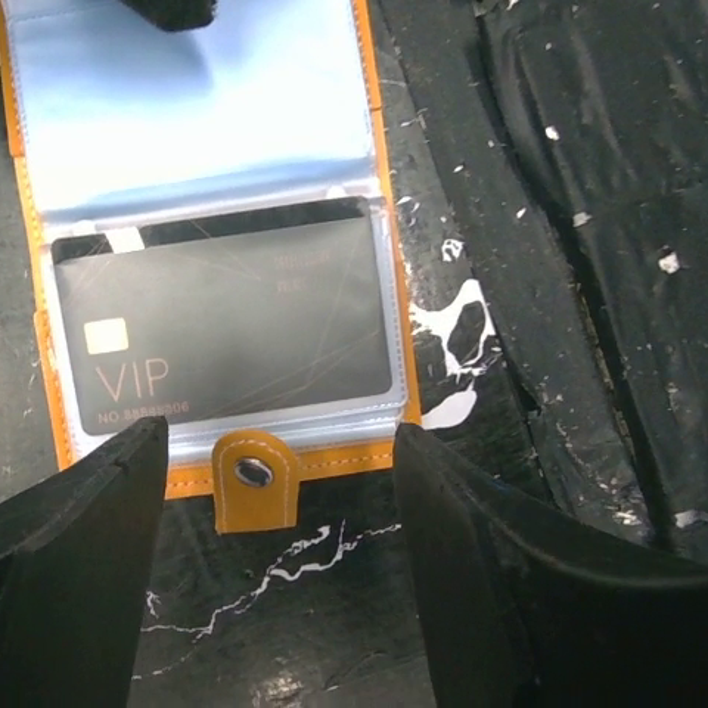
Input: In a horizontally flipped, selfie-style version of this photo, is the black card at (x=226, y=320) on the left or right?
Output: right
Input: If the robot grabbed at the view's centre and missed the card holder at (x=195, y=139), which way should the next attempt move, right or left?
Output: left
